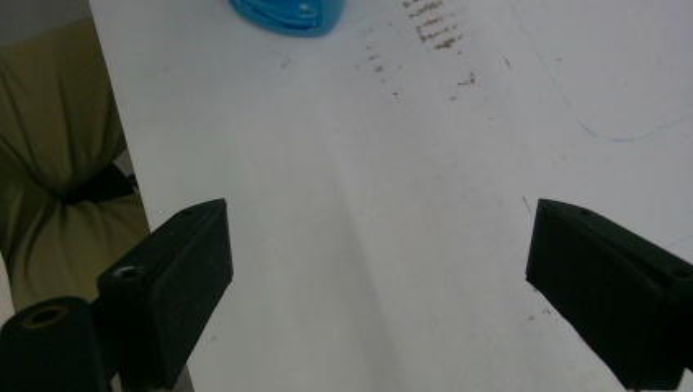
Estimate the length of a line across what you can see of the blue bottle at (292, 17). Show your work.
Actual size ~ 6.8 cm
Edges: (245, 17), (339, 17)
Size in pixels = 339 - 245 = 94 px
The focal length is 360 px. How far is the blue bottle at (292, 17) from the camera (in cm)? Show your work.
Distance from the camera = focal length * actual size / size in pixels = 360 * 6.8 / 94 = 26.0 cm
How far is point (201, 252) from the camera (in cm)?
7.8
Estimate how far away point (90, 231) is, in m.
0.361
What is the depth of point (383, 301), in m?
0.224
